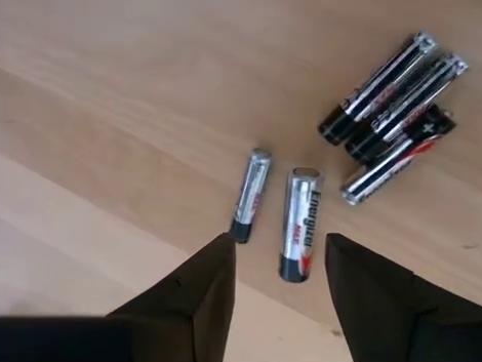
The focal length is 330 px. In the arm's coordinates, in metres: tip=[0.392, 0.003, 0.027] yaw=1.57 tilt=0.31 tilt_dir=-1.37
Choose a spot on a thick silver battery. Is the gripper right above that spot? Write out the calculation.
Thick silver battery: at (302, 223)
Spot straight below the gripper: (301, 217)
Gap right in the image: about 0.000 m
Gap up in the image: about -0.002 m
Image right, in the arm's axes = (cos(yaw), sin(yaw)) = (cos(1.57), sin(1.57)) = (0.001, 1.000)
Image up, in the arm's axes = (-sin(yaw), cos(yaw)) = (-1.000, 0.001)
Move = gap right * image right + gap up * image up = 0.000 * (0.001, 1.000) + (-0.002) * (-1.000, 0.001) = (0.002, 0.000) m
Target = tip + move = (0.392, 0.003) + (0.002, 0.000) = (0.394, 0.003) m
Length of the move = sqrt(0.002^2 + 0.000^2) = 0.002 m
Lined up (within 0.02 m)? 0.002 < 0.02, so yes
